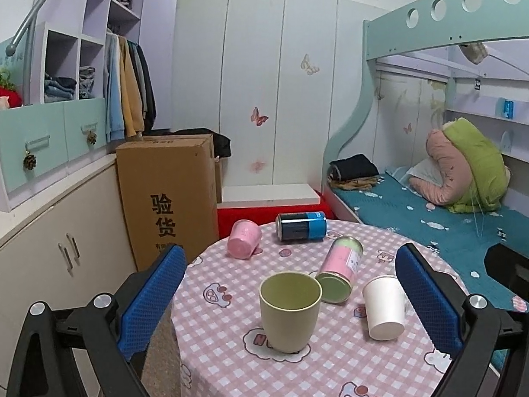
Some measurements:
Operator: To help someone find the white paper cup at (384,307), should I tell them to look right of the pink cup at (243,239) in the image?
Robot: Yes
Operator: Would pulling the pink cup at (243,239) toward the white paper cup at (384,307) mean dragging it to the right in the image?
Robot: Yes
